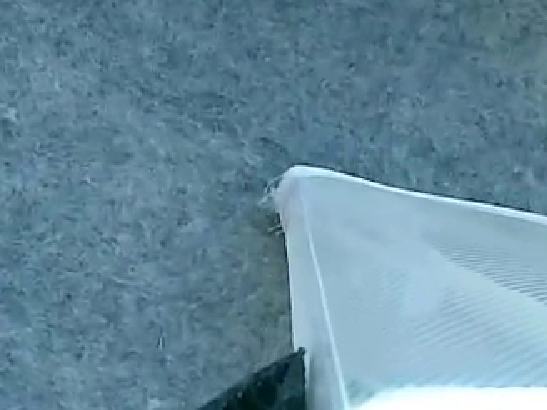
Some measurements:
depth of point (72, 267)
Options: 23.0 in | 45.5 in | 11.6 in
11.6 in
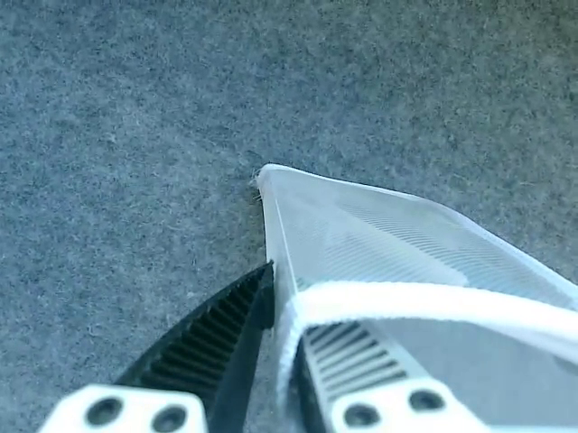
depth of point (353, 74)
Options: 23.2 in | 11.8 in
11.8 in
